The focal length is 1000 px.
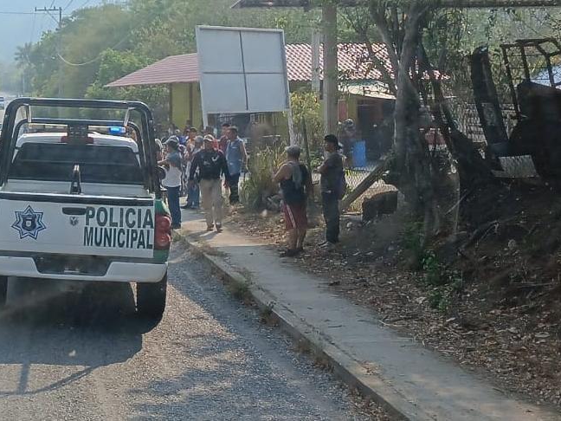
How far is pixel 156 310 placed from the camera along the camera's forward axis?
32.6 ft

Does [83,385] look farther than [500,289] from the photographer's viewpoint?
No

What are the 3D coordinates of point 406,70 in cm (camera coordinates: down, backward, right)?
(-182, -1303, 164)

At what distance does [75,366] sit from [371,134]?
2117 cm

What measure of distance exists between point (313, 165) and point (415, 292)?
26.5 ft

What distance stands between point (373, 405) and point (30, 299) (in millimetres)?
4901

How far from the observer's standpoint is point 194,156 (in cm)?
1746

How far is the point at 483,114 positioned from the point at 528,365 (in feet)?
18.0

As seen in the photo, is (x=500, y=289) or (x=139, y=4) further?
(x=139, y=4)

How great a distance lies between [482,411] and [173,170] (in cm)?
1133

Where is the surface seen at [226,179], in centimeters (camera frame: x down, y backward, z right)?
(-55, -1788, -97)

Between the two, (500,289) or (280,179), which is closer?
(500,289)

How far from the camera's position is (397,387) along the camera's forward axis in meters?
7.42

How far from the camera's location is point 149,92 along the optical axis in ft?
165

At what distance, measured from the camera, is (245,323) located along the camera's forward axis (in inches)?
403

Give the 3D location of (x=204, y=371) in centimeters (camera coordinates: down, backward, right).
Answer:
(132, -818, -62)

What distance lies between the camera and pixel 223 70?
65.9ft

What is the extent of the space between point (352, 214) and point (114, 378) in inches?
347

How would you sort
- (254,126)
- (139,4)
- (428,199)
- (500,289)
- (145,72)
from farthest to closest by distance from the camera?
(139,4)
(145,72)
(254,126)
(428,199)
(500,289)

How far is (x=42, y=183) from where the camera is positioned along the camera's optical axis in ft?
34.8

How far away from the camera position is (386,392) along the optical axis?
7241mm

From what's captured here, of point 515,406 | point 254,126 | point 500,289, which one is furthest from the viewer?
point 254,126

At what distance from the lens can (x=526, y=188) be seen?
12.2 metres
